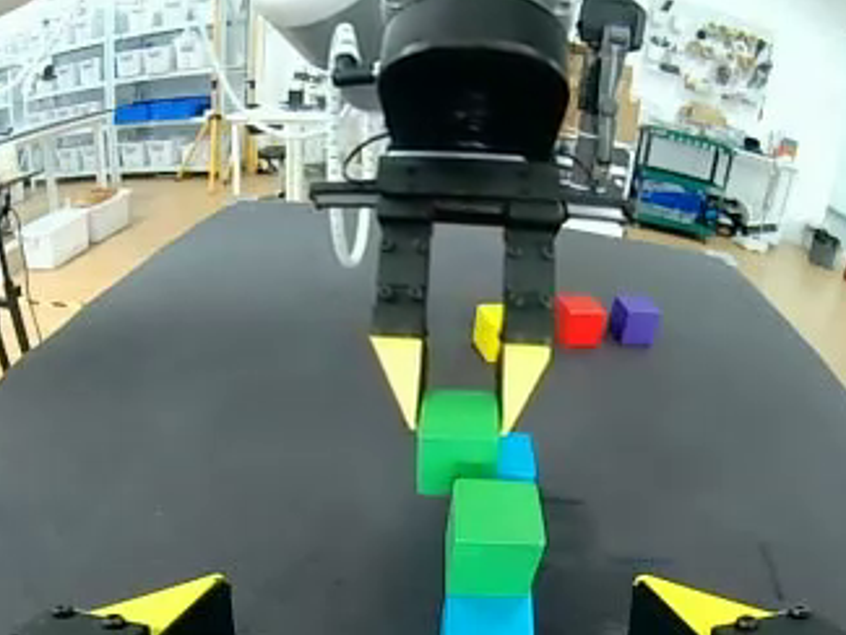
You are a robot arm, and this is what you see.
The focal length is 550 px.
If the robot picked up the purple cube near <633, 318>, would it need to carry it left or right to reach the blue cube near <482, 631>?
Left

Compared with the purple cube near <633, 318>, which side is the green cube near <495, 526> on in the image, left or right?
Left

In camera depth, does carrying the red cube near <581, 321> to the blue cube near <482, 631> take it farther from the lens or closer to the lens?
Closer

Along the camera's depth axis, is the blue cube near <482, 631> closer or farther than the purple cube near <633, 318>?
Closer

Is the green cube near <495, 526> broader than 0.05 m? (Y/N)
N

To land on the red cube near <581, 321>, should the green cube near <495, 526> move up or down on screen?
Up

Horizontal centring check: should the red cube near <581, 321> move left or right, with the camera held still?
Left

